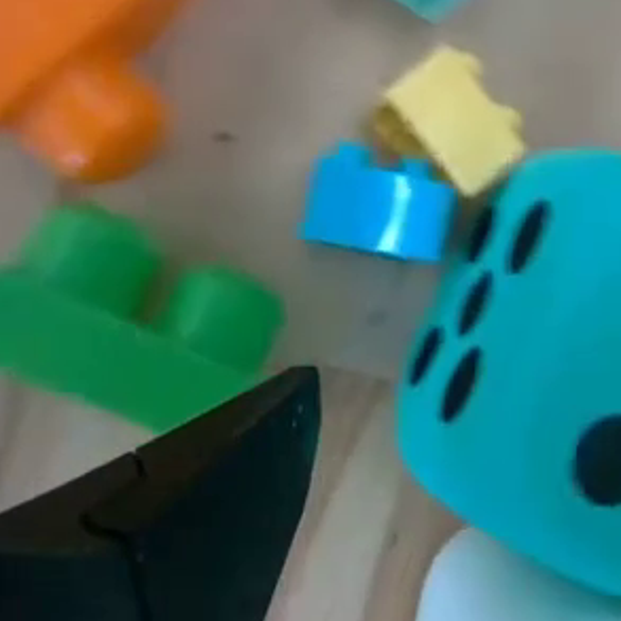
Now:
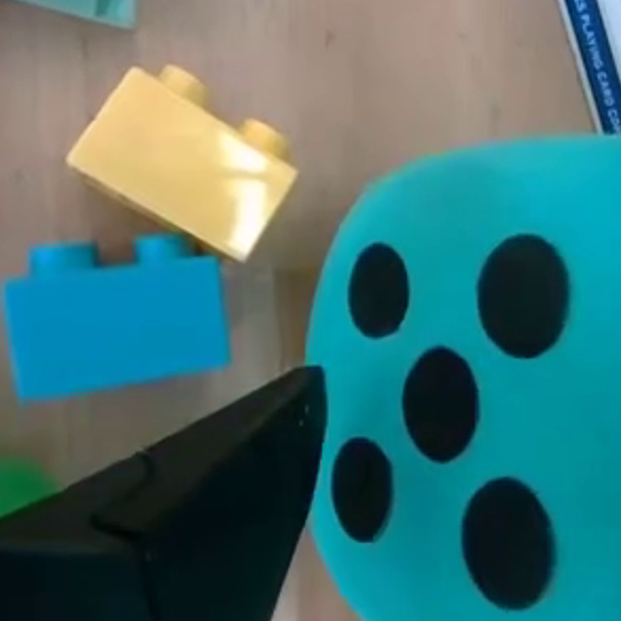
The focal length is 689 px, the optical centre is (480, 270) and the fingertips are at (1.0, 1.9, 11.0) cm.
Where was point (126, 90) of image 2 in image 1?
[437, 59]
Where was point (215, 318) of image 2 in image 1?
[437, 226]
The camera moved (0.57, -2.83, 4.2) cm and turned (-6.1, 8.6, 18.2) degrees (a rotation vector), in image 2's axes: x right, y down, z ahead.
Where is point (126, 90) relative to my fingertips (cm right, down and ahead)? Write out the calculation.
Match in image 1: (437, 59)
Lens distortion: small
Without the rotation = (437, 59) rotated by (6.1, -8.6, -18.2) degrees = (248, 12)
Disparity in x = 248 - 126 = 122 px
Pixels from centre = 248 - 480 = -232 px
Depth = (focal length * move right - pixels from centre * move ahead) / disparity = (689 * 0.57 - (-232) * 4.2) / 122 = (392.73 - (-974.4)) / 122 = 1367.13 / 122 = 11.2 cm
Right of the camera = (x - centre x) * depth / focal length = (126 - 480) * 11.2 / 689 = -5.8 cm
Down from the camera = (y - centre y) * depth / focal length = (90 - 270) * 11.2 / 689 = -2.9 cm
From the fingertips = (right, down, depth) - fingertips = (-5.8, -2.9, 11.2) - (1.0, 1.9, 11.0) = (-6.8, -4.8, 0.2) cm
Between the fingers? no
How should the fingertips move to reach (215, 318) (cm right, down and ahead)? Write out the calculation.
Match in image 1: (437, 226)
Lens distortion: small
Without the rotation = (437, 226) rotated by (6.1, -8.6, -18.2) degrees = (308, 184)
Disparity in y = 184 - 318 = -134 px
Pixels from centre = 184 - 270 = -86 px
Depth = (focal length * move down - pixels from centre * move ahead) / disparity = (689 * (-2.83) - (-86) * 4.2) / (-134) = (-1949.87 - (-361.2)) / (-134) = -1588.67 / (-134) = 11.9 cm
Right of the camera = (x - centre x) * depth / focal length = (215 - 480) * 11.9 / 689 = -4.6 cm
Down from the camera = (y - centre y) * depth / focal length = (318 - 270) * 11.9 / 689 = 0.8 cm
From the fingertips = (right, down, depth) - fingertips = (-4.6, 0.8, 11.9) - (1.0, 1.9, 11.0) = (-5.6, -1.1, 0.9) cm
Between the fingers? no
